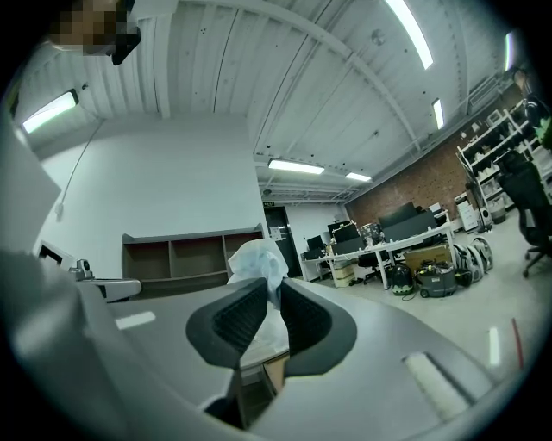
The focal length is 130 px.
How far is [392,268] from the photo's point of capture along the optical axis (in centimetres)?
171.7

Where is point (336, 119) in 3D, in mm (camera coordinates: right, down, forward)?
(992, -1632, 1742)

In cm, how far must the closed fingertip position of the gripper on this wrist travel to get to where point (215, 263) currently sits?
79.5

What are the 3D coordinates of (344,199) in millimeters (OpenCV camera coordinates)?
(2755, -745, 4929)

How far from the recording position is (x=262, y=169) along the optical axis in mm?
2637

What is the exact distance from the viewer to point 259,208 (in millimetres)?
1052

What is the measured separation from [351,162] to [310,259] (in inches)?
110.60

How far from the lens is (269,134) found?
6.153ft

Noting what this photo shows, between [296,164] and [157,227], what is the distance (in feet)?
6.609

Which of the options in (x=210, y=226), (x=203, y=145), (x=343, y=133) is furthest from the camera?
(x=343, y=133)

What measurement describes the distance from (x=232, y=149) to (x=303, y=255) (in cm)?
328.4

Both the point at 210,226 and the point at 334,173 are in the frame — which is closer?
the point at 210,226

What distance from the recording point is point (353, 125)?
6.163ft

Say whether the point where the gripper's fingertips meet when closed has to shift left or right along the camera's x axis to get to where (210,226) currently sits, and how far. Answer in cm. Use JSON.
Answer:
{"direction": "left", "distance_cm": 45.9}

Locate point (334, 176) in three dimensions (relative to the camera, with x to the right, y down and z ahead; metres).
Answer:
(1.656, -1.202, 3.491)

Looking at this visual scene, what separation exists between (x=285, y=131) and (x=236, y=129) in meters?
0.899

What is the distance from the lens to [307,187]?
11.640 ft

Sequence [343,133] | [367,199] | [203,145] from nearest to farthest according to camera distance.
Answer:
[203,145]
[343,133]
[367,199]

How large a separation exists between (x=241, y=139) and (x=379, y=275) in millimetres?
3225

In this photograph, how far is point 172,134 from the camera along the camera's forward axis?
965 millimetres

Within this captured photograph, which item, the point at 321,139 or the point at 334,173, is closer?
the point at 321,139

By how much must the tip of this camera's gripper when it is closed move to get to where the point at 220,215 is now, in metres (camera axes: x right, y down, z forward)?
(-0.405, -0.067, 0.799)

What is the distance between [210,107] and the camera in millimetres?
1216

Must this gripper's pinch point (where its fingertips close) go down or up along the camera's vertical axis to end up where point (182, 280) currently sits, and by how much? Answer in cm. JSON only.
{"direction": "down", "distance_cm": 31.4}

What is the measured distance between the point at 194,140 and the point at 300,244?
376.1 cm

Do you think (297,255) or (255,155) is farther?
(297,255)

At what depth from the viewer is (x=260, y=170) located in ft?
8.791
